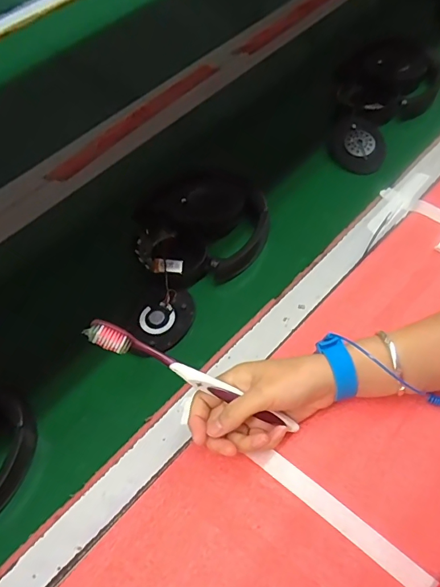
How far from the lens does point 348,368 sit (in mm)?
343

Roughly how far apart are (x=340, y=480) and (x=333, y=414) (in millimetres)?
61

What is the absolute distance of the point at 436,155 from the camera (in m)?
0.563

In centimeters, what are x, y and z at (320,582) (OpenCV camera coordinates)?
(7.9, 23.0, 30.0)

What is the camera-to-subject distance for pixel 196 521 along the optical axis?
0.341 metres

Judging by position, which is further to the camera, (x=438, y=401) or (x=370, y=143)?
(x=370, y=143)

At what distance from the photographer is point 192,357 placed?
1.634 ft

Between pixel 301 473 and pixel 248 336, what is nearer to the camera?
pixel 301 473

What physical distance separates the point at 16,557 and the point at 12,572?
12 mm

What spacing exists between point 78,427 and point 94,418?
17 millimetres

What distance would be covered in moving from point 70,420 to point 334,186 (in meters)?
0.414

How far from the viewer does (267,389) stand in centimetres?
33.1

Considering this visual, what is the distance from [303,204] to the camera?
0.554 meters

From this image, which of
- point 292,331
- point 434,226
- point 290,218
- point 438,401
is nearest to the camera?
point 438,401

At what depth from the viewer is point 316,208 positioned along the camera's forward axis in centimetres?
55.5

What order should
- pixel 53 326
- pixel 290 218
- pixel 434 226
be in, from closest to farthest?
pixel 434 226, pixel 290 218, pixel 53 326

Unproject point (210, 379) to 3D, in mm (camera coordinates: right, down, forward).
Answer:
(-5, 73, 349)

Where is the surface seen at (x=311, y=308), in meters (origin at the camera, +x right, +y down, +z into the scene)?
(0.102, 0.021, 0.462)

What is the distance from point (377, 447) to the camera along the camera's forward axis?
0.353 meters

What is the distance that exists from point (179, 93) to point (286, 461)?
0.558 metres

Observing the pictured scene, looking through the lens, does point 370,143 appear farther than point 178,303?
Yes

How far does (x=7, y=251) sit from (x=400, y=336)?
0.679 meters

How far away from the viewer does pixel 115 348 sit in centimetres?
34.0
